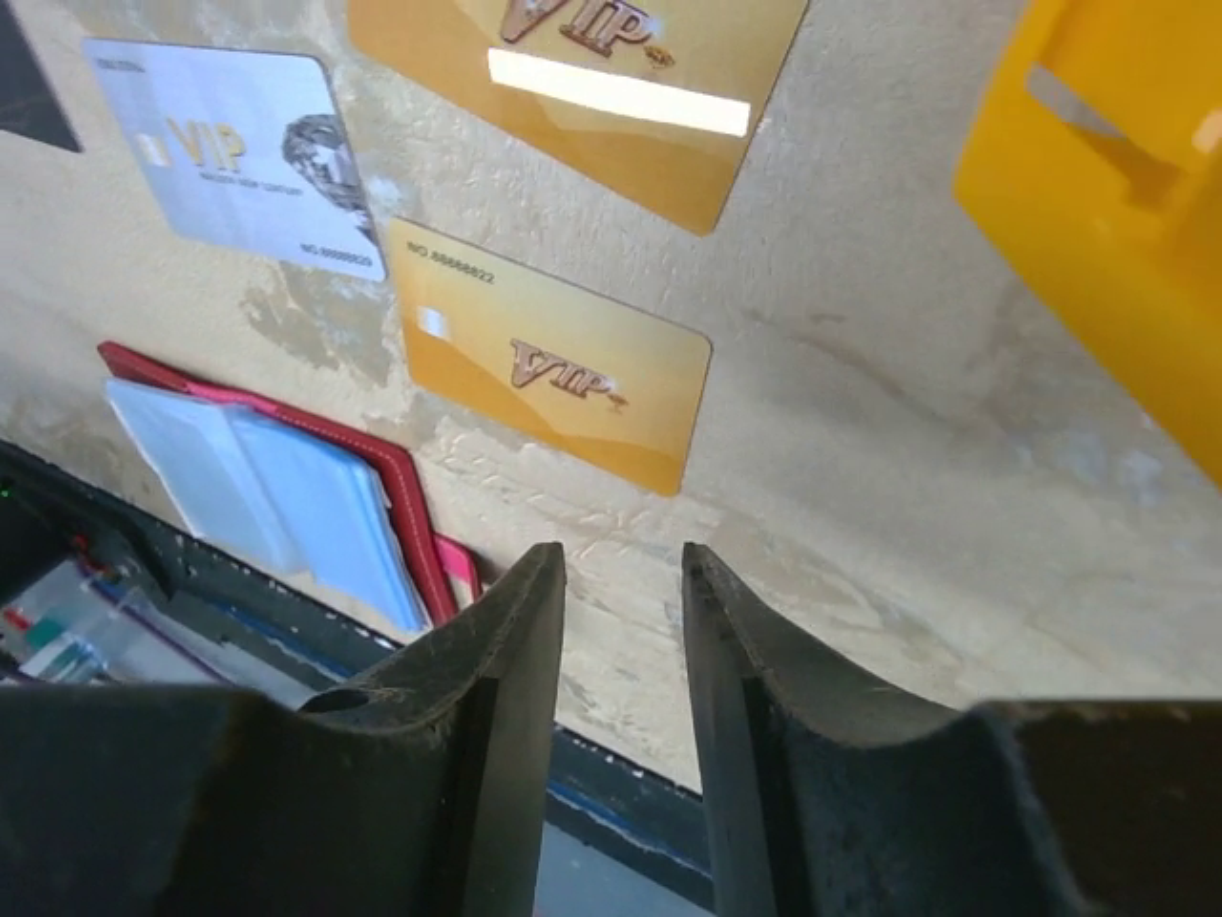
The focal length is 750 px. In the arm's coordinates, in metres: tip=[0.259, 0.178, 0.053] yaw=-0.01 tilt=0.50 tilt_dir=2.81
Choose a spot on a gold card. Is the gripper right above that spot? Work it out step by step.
Gold card: pixel (579, 371)
Where the gripper would land: (705, 438)
Offset right in the picture ≈ -0.033 m
Offset up in the picture ≈ 0.009 m
Picture right, in the arm's axes = (cos(yaw), sin(yaw)) = (cos(-0.01), sin(-0.01)) = (1.000, -0.010)
Picture up, in the arm's axes = (-sin(yaw), cos(yaw)) = (0.010, 1.000)
Move = offset right · picture right + offset up · picture up = -0.033 · (1.000, -0.010) + 0.009 · (0.010, 1.000) = (-0.033, 0.009) m
New position = tip + move = (0.259, 0.178) + (-0.033, 0.009) = (0.226, 0.187) m
Length of the move = √((-0.033)² + 0.009²) = 0.034 m
Lined up (within 0.02 m)? 0.034 ≥ 0.02, so no
